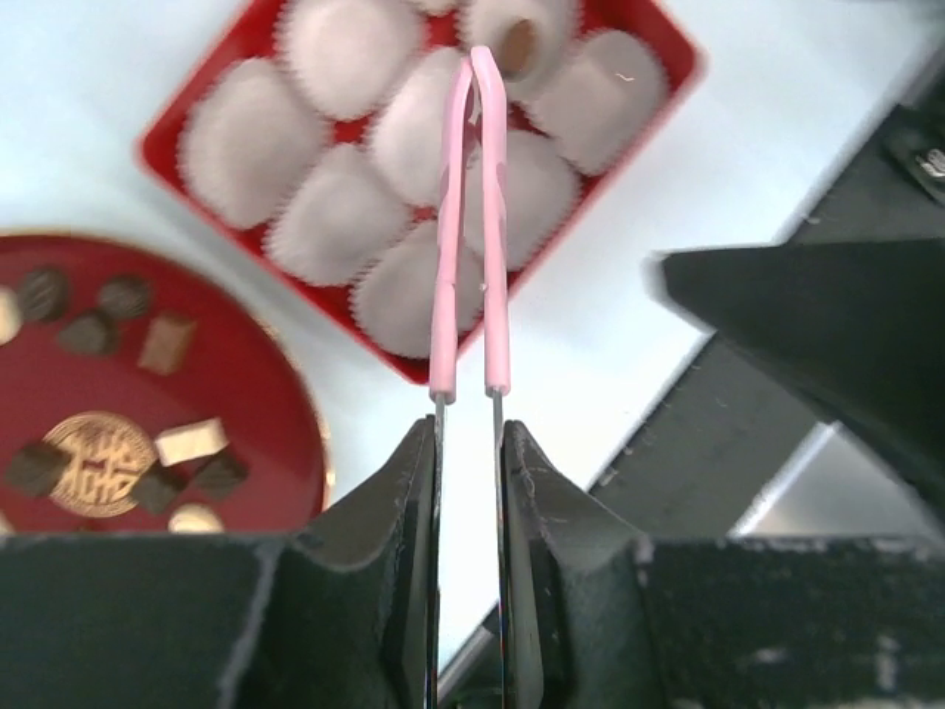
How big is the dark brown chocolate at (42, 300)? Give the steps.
True span ~ 3.1 cm
Endpoints: (42, 268), (42, 321)
Apparent span = 321 - 268 = 53 px
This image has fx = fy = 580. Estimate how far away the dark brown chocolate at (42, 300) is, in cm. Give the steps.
Distance = focal length * true span / apparent span = 580 * 3.1 / 53 = 33.9 cm
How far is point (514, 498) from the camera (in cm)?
9.3
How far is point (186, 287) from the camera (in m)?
0.356
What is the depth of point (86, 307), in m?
0.351
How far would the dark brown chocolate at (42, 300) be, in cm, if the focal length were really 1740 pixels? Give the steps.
Distance = focal length * true span / apparent span = 1740 * 3.1 / 53 = 101.8 cm
